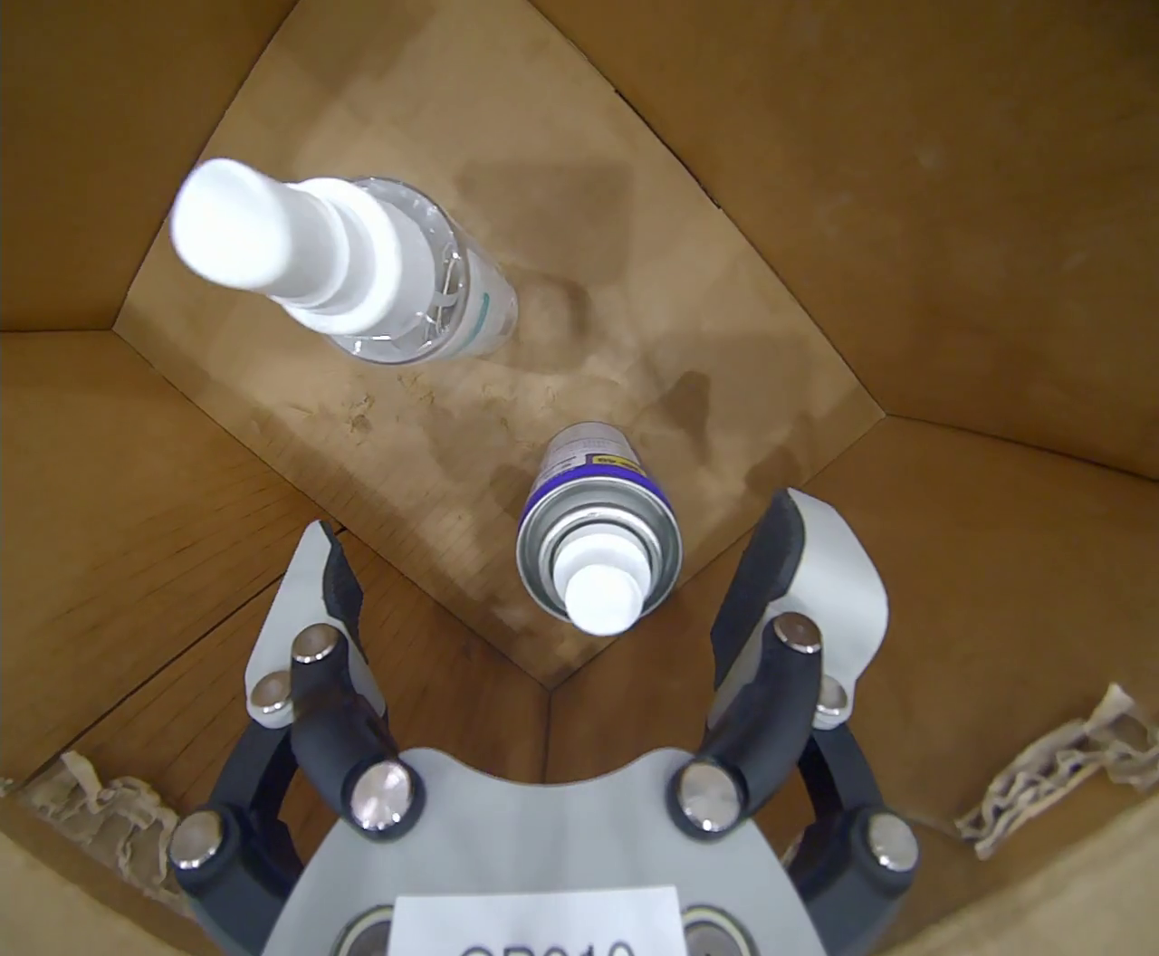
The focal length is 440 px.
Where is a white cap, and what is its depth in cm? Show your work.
Pixel: (601, 572)
Endpoints: (581, 528), (628, 628)
Size in pixels = √((628 - 581)² + (628 - 528)²) = 110 px
Actual size ≈ 2.7 cm
Distance from the camera = focal length × actual size / size in pixels = 440 × 2.7 / 110 = 10.8 cm
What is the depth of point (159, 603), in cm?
13.5
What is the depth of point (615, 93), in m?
0.164
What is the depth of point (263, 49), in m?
0.162
